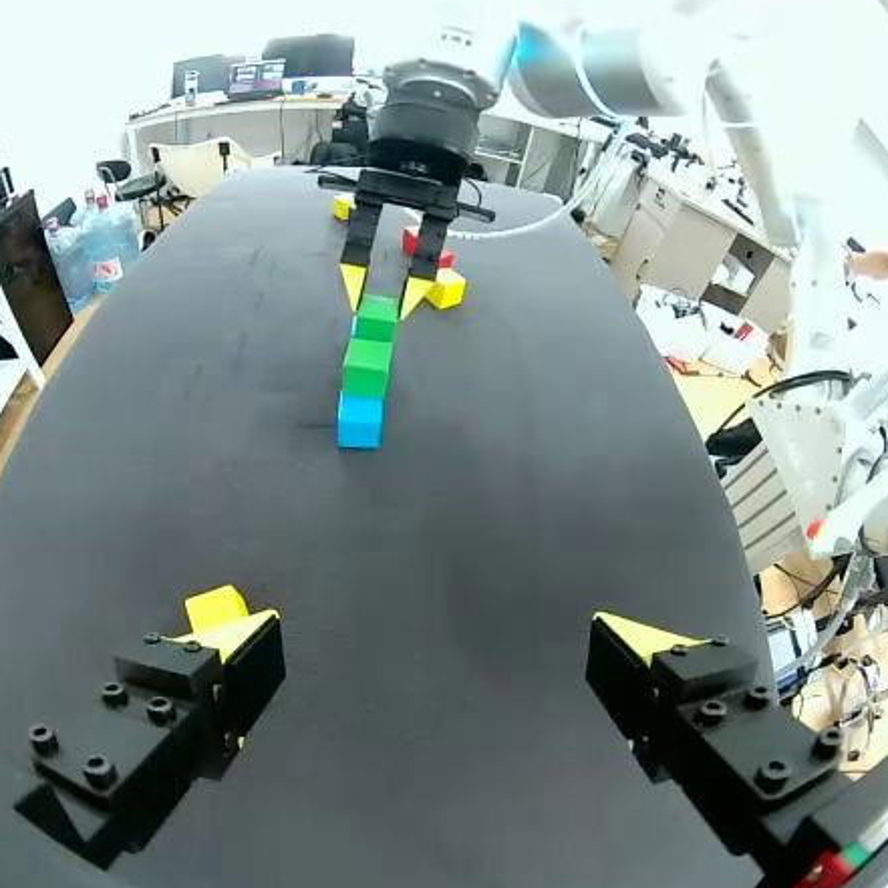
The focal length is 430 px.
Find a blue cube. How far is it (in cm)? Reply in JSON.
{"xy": [359, 413], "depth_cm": 29.0}
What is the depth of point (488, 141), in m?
2.192
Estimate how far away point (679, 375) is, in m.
1.764
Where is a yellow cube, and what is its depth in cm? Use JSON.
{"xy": [216, 607], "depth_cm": 20.0}
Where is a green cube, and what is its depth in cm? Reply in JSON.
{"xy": [367, 359], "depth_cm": 28.1}
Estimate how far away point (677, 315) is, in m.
1.682
